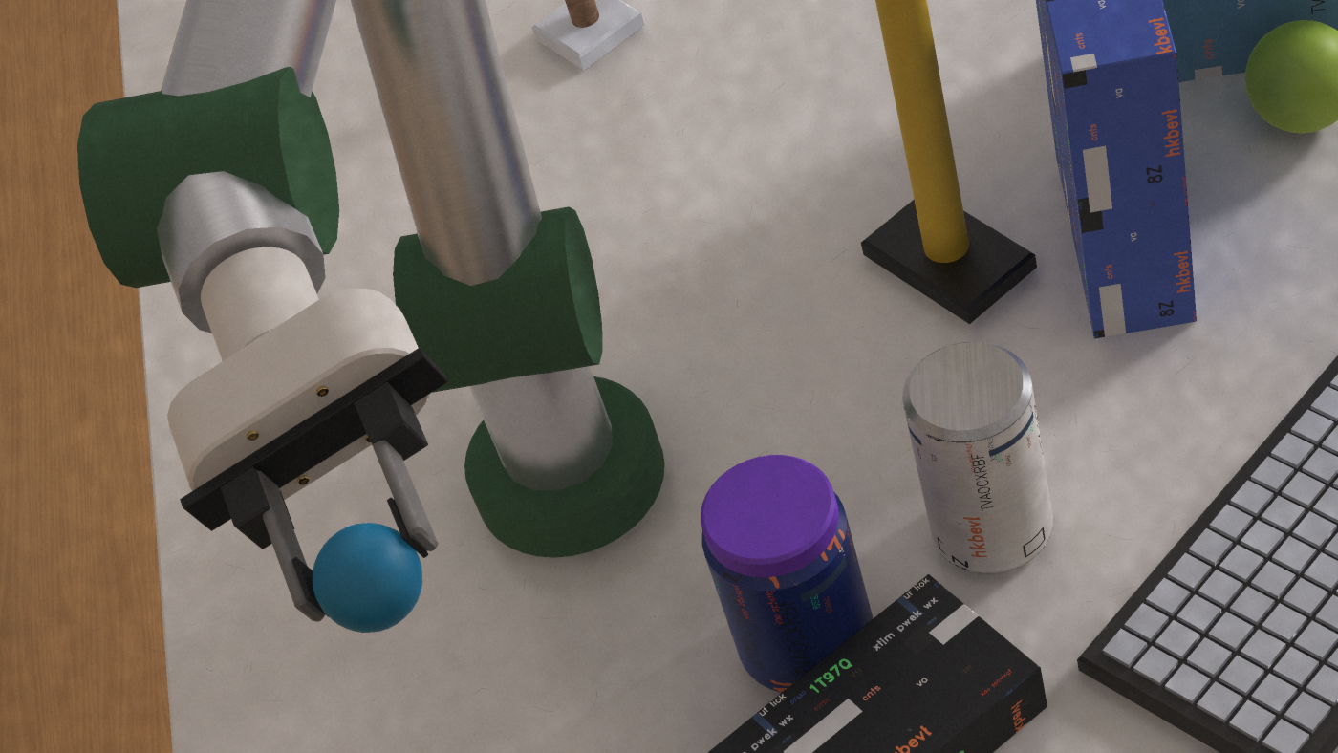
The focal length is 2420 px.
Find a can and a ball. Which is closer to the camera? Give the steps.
Can: pixel (979, 456), depth ≈ 122.1 cm
Ball: pixel (367, 577), depth ≈ 92.6 cm
Compare the depths: 92.6 < 122.1
Answer: ball
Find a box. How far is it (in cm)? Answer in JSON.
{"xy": [1121, 159], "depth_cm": 128.4}
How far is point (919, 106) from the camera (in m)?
1.339
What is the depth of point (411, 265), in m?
1.258
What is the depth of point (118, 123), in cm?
106.7
